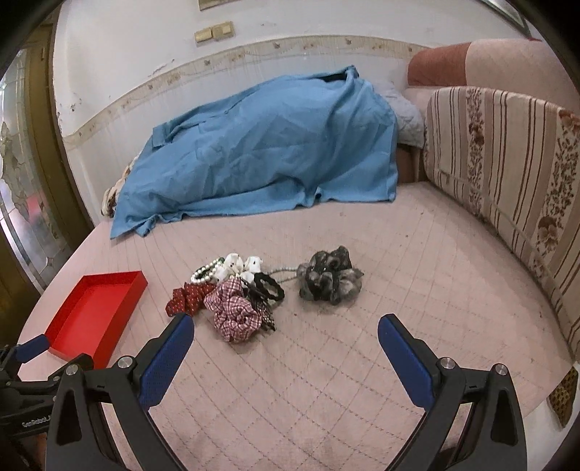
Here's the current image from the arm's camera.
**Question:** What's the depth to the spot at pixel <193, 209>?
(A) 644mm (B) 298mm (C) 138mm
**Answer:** (A) 644mm

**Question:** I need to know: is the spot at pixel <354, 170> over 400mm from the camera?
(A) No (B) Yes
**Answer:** (B) Yes

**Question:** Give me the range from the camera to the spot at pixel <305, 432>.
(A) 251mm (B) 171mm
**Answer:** (B) 171mm

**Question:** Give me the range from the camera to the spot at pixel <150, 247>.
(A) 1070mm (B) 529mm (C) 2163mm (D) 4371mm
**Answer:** (B) 529mm

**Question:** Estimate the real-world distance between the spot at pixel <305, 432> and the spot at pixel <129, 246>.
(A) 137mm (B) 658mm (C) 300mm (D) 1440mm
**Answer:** (B) 658mm

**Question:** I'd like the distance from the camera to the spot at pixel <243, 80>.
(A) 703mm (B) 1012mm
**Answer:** (A) 703mm

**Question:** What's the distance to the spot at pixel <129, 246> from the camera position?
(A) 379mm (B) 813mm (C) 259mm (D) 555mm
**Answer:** (D) 555mm

